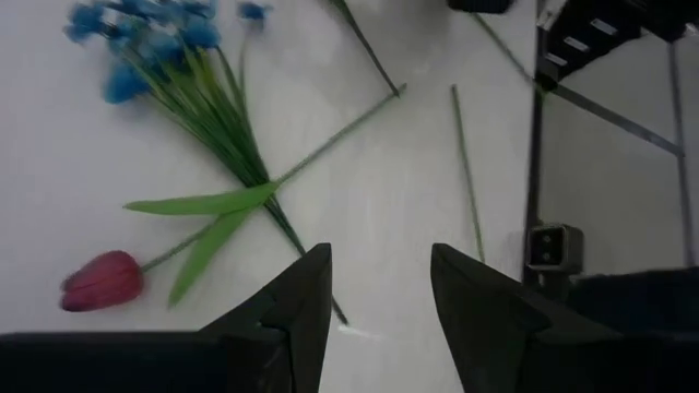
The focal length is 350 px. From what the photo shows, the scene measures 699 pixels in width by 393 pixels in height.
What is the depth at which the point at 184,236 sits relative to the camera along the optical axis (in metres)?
0.269

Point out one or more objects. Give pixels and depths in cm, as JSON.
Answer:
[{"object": "pink tulip bud", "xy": [104, 281], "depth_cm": 22.0}, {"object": "loose green stem", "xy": [468, 174], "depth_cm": 37.4}]

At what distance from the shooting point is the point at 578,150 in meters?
1.603

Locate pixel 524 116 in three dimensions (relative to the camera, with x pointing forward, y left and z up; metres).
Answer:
(0.424, -0.209, 0.101)

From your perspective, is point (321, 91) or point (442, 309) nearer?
point (442, 309)

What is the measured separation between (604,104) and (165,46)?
2077 mm

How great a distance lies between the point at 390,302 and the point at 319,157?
0.144 metres

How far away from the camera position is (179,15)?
0.899 feet

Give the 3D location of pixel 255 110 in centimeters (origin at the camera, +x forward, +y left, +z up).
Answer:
(31.0, 8.5, 7.8)

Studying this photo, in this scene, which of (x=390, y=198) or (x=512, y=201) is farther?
(x=512, y=201)

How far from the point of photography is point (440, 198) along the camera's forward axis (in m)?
0.356

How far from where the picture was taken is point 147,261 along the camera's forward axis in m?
0.257

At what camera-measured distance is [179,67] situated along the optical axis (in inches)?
10.85

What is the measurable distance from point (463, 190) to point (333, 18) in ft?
0.729

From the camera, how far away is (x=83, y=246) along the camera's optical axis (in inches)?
9.67

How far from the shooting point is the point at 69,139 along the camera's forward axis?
25.8 cm

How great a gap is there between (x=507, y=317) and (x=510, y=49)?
46.5 cm

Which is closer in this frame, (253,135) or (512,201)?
(253,135)
